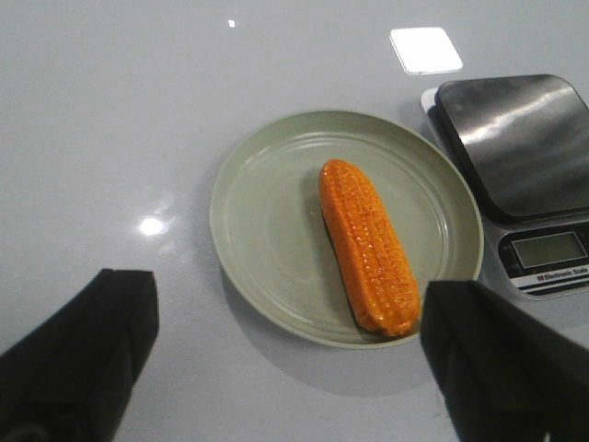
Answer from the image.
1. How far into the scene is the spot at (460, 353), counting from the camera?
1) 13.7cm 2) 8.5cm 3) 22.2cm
2)
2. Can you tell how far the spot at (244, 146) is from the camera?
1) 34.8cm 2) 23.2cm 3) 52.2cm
1)
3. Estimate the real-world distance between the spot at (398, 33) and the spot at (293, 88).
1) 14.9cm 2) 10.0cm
1)
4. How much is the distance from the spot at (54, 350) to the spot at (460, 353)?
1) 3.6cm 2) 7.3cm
2)
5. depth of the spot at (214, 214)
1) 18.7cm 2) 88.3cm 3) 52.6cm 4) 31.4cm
4)
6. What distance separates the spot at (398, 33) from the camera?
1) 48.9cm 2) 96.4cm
1)
